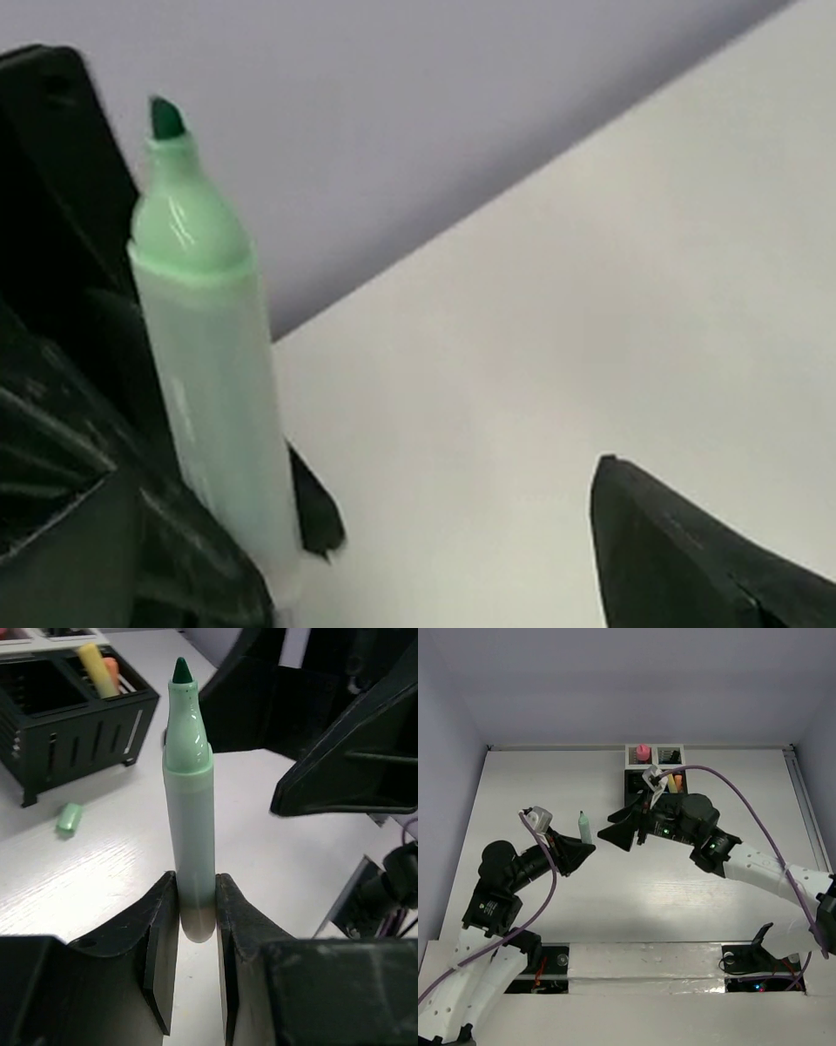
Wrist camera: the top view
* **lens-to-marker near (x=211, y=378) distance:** 16.4 centimeters.
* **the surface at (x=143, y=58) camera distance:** 59.5 centimeters.
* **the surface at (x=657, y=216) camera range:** 58.7 centimeters.
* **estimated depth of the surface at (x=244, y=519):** 18.0 centimeters.
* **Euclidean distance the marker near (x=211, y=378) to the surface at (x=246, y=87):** 48.9 centimeters.
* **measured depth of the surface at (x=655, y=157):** 61.9 centimeters.
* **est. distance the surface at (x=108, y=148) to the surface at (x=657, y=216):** 43.1 centimeters.
